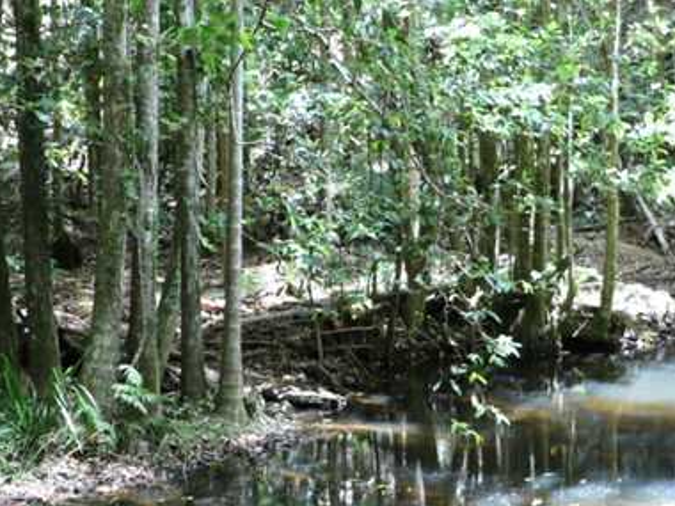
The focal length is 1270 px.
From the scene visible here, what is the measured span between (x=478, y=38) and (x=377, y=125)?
1.28 m

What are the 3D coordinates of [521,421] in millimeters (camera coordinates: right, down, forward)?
(1913, 1759, 13189)

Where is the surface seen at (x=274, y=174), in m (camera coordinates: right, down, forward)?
(-0.88, -1.08, 17.76)

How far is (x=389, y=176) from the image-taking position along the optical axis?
13867 millimetres

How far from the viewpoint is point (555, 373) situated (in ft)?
54.3

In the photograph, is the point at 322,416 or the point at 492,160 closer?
the point at 322,416

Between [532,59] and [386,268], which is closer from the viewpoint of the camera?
[532,59]

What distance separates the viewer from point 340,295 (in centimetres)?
1506

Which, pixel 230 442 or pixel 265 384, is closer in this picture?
pixel 230 442

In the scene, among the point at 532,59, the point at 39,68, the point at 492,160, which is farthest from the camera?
the point at 492,160

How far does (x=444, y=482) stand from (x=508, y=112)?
403 cm

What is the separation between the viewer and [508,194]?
16.8 meters

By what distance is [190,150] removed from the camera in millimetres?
11420

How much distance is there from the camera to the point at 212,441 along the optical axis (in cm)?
1134

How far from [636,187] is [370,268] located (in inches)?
143

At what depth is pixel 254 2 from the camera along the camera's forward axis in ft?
33.4

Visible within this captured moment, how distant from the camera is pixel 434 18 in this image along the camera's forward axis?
469 inches

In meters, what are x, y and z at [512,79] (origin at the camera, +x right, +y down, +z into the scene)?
(1.59, -1.58, 11.80)

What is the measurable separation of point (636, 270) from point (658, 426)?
32.0 feet

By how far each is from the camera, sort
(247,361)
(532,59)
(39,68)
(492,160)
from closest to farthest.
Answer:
(39,68) → (532,59) → (247,361) → (492,160)

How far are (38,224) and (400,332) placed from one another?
6140 millimetres

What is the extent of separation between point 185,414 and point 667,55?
18.4 meters

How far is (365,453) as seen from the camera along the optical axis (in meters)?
11.7
